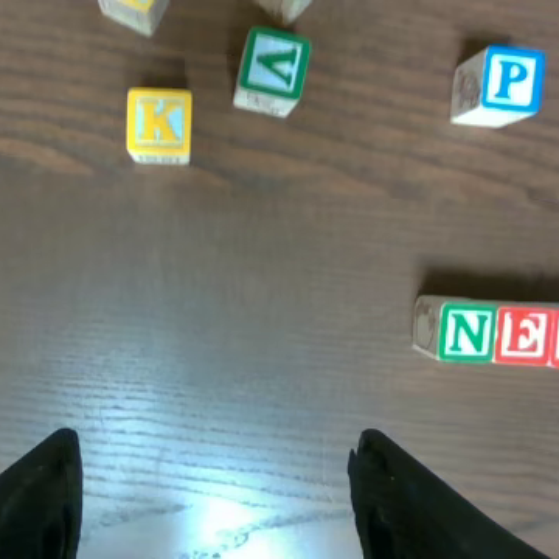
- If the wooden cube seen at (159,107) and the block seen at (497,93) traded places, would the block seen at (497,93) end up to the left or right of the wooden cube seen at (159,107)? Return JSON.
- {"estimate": "left"}
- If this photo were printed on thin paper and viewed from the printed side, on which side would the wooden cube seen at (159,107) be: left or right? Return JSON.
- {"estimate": "left"}
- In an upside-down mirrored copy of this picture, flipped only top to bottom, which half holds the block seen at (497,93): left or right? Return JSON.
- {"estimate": "right"}
